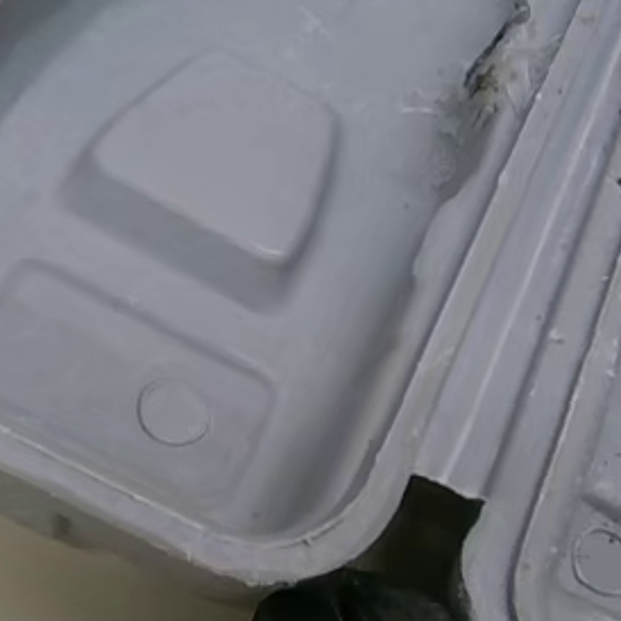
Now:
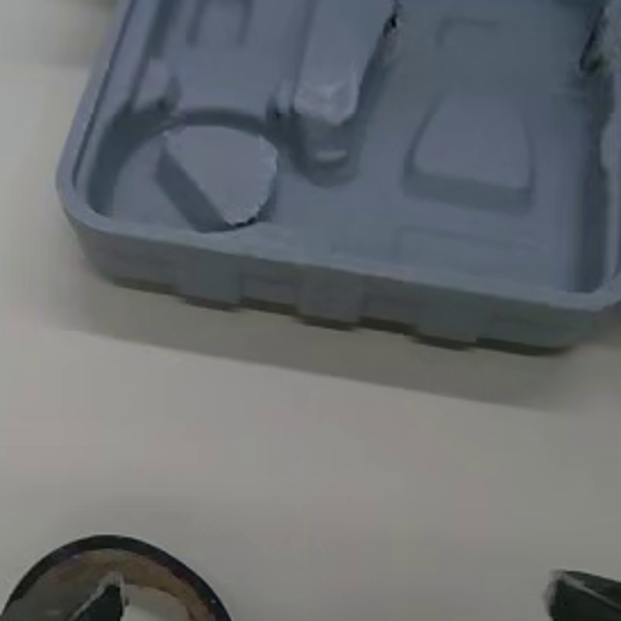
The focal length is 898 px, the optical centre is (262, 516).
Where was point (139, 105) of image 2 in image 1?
out of view
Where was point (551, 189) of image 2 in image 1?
[336, 279]
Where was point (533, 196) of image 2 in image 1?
[298, 282]
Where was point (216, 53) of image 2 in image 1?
out of view
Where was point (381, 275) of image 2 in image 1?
out of view
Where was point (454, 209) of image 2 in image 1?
[138, 265]
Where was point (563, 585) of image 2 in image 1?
on the gripper
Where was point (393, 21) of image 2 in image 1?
out of view
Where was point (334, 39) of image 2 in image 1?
out of view
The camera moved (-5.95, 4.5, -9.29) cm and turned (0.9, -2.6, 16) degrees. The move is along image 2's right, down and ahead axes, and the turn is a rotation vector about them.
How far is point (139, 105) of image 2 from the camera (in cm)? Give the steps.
In image 1: out of view, so can't triangulate
Estimated depth ~ 19.5 cm
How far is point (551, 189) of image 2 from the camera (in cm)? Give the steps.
In image 1: (336, 279)
Lens distortion: small
With the camera's turn undone = (336, 279) rotated by (-0.9, 2.6, -16) degrees = (310, 276)
Shift in x = 310 - 551 = -241 px
Pixels from centre = 310 - 262 = 48 px
Depth = (focal length * move right - pixels from centre * move ahead) / shift = (898 * (-5.95) - 48 * (-9.29)) / (-241) = (-5343.1 - (-445.92)) / (-241) = -4897.18 / (-241) = 20.3 cm
